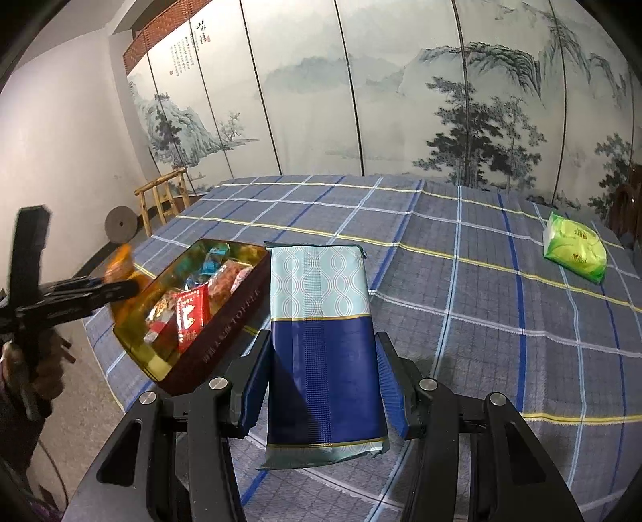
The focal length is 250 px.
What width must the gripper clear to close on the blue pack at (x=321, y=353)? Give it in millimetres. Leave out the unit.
46
